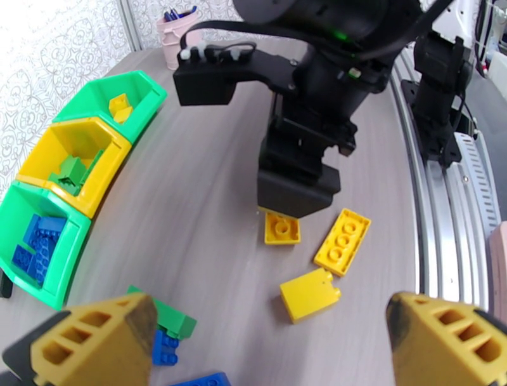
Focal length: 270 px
> Sliding the small yellow lego located at (x=282, y=228) straight sideways in the image until it meets the blue lego located at (x=163, y=348), which direction would it travel: left or right?
Left
> Would the blue lego located at (x=163, y=348) survive a crop that discards everything to the left of the gripper?
No
> If an outpainting tool extended the scene outward past the green lego located at (x=166, y=315), away from the long yellow lego located at (x=342, y=241), which border would grow, left or right?
Left
> To give the small yellow lego located at (x=282, y=228) more sideways clearance from the green lego located at (x=166, y=315), which way should the small yellow lego located at (x=282, y=228) be slid in the image, left or right?
Right
